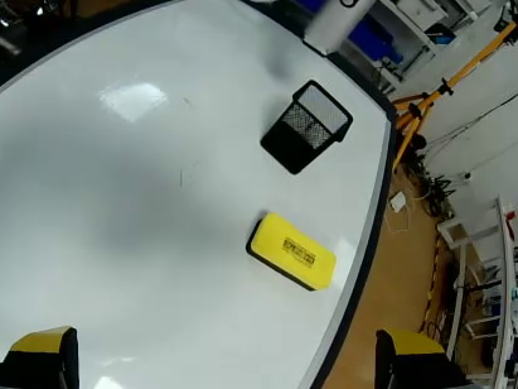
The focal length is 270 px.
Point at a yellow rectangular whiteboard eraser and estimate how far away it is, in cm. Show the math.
Pixel: (277, 244)
Endpoints: (281, 274), (305, 235)
Apparent span = sqrt((305 - 281)^2 + (274 - 235)^2) = 46 px
True span ≈ 5.4 cm
Distance from the camera = focal length * true span / apparent span = 270 * 5.4 / 46 = 31.7 cm
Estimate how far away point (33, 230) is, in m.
0.224
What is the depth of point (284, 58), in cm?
48.4
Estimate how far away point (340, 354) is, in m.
1.170
